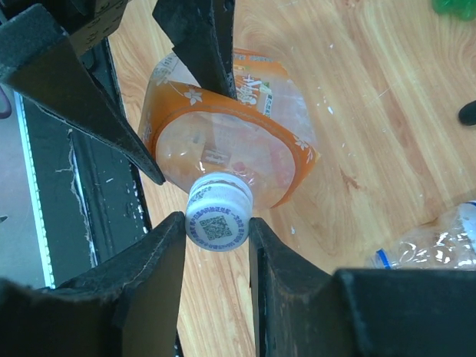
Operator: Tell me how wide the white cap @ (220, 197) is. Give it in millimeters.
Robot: 27 mm
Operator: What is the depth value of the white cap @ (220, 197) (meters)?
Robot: 0.136 m
